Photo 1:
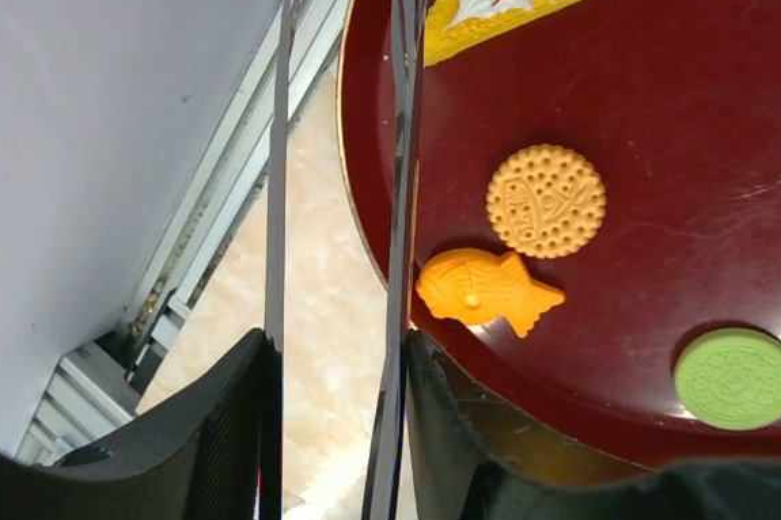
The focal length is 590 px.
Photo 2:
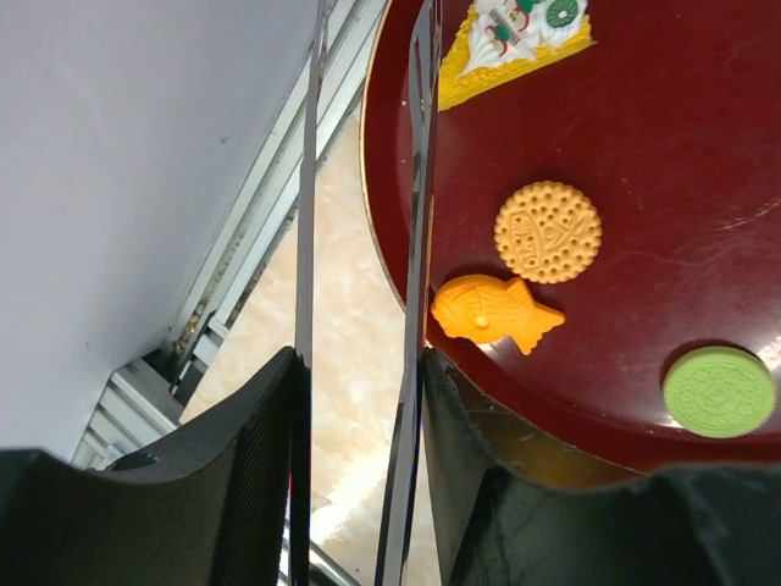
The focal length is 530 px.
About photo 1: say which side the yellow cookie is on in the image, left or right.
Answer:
right
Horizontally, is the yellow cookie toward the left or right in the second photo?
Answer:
right
